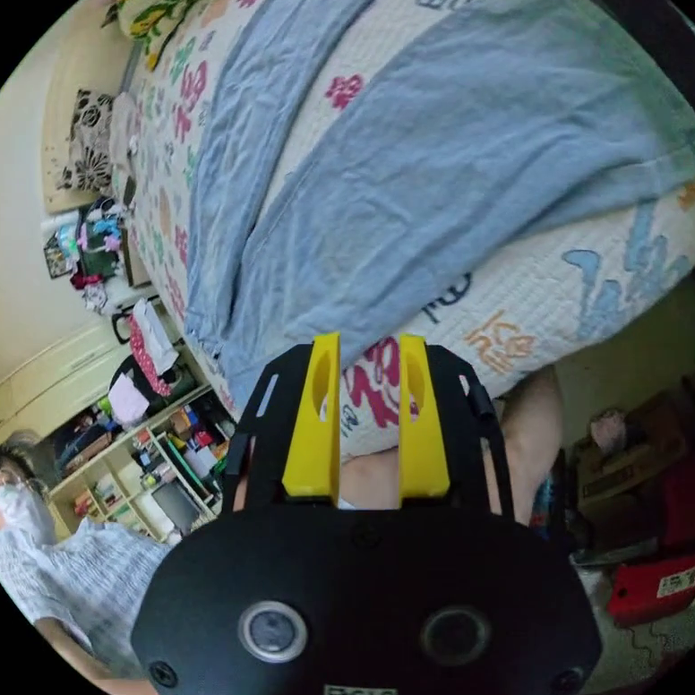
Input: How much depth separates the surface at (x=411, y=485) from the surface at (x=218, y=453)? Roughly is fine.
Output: 229 cm.
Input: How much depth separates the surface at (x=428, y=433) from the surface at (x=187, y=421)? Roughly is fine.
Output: 200 cm.
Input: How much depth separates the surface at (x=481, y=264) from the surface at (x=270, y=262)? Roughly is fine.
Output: 16 cm.
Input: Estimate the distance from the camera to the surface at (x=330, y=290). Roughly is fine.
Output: 33 cm.
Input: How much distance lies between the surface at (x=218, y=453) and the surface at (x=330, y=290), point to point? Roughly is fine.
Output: 268 cm.
